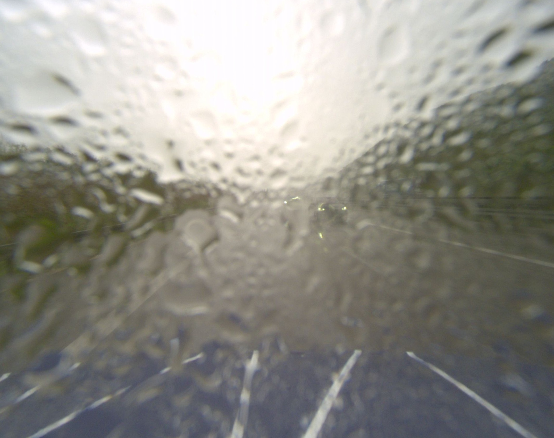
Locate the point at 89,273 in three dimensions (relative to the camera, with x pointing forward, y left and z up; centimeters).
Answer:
(680, 442, -126)

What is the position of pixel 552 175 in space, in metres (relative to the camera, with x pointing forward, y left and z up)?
(39.21, -33.72, 5.52)

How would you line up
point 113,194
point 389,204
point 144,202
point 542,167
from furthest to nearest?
point 542,167, point 389,204, point 144,202, point 113,194

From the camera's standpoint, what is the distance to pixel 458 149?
258 feet

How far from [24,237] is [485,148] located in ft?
284

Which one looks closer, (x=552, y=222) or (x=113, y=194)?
(x=552, y=222)

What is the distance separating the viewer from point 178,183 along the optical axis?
167ft

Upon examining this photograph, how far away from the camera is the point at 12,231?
34.4 feet

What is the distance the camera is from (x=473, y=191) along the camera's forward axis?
166 ft

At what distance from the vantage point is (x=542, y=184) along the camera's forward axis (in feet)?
127

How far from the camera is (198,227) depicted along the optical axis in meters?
17.3

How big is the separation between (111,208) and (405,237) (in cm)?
1781

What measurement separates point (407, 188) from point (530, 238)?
37452 millimetres

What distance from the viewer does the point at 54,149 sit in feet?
66.6

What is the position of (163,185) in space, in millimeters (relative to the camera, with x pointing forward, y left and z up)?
(39789, 15815, 4634)

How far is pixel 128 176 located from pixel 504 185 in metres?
49.8

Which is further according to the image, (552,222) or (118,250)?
(552,222)

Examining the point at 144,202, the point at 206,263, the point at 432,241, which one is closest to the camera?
the point at 206,263

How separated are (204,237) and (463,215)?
45.3 ft

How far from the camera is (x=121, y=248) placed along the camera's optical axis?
1040cm

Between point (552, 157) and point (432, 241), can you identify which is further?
point (552, 157)

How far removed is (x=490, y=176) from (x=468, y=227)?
139 feet

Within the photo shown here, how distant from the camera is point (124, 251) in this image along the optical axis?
32.5 feet
